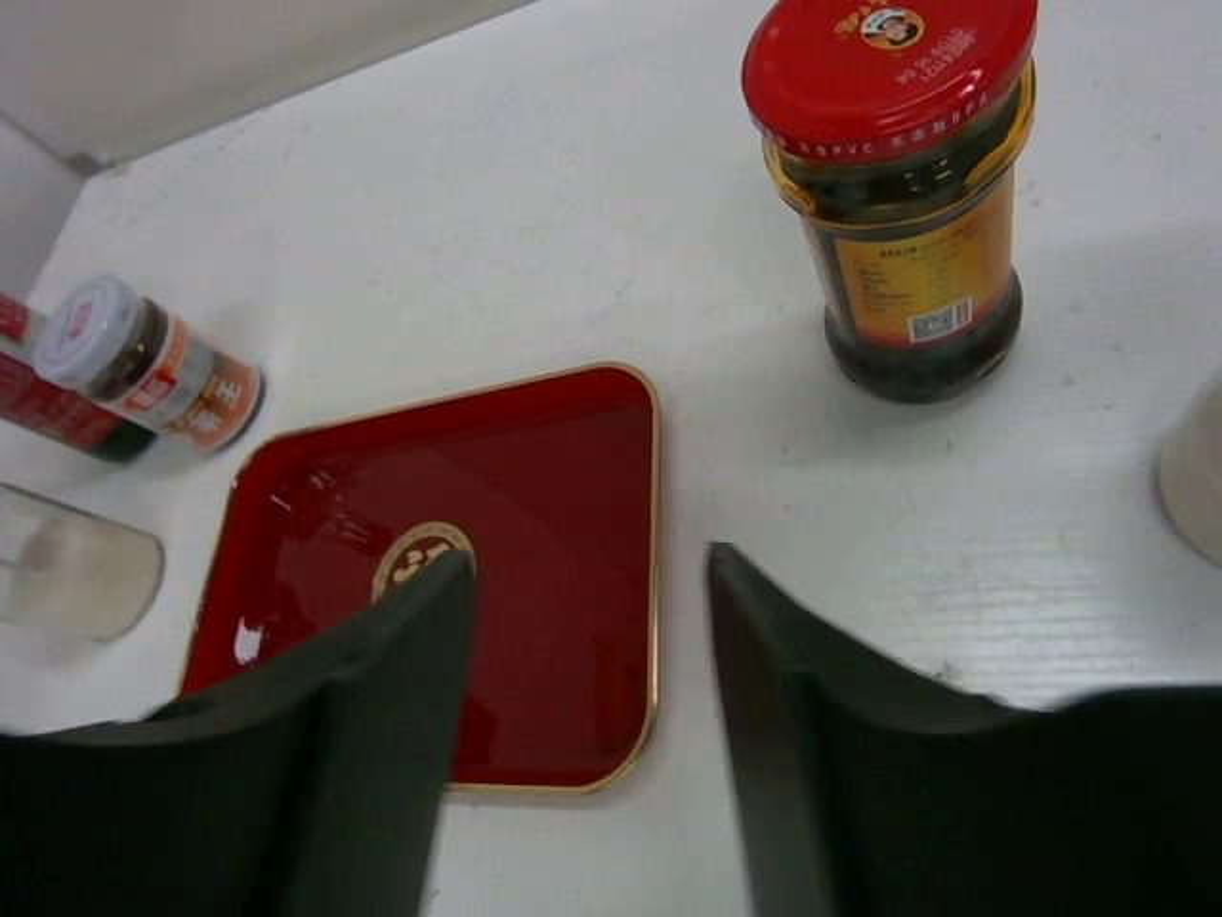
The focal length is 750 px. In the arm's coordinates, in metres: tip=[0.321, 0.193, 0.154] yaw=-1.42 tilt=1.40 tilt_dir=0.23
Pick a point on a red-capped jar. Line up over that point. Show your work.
Red-capped jar: pixel (888, 109)
Spot straight below the gripper: (771, 693)
Error right in the image ≈ 0.074 m
Error up in the image ≈ 0.090 m
Image right, in the arm's axes = (cos(yaw), sin(yaw)) = (cos(-1.42), sin(-1.42)) = (0.150, -0.989)
Image up, in the arm's axes = (-sin(yaw), cos(yaw)) = (0.989, 0.150)
Move = error right × image right + error up × image up = 0.074 × (0.150, -0.989) + 0.090 × (0.989, 0.150) = (0.100, -0.060) m
Target = tip + move = (0.321, 0.193) + (0.100, -0.060) = (0.421, 0.133) m
Length of the move = √(0.100² + (-0.060)²) = 0.117 m
Already lined up (within 0.02 m)? 0.117 ≥ 0.02, so no
